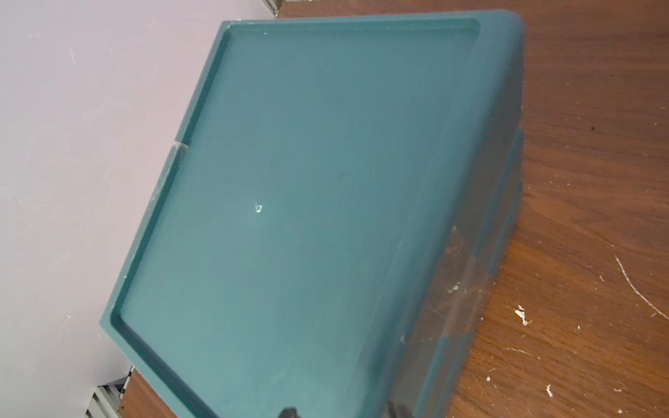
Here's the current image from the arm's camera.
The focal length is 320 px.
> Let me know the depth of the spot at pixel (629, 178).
~29.4 centimeters
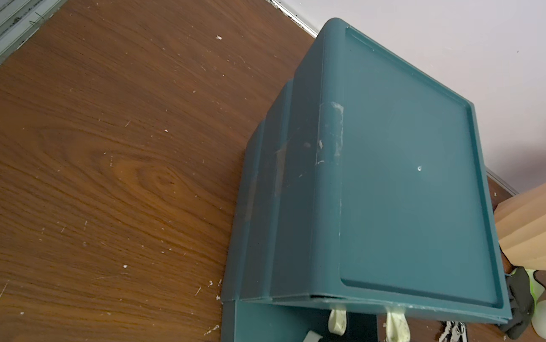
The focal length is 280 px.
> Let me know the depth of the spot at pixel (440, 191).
~22.3 centimeters
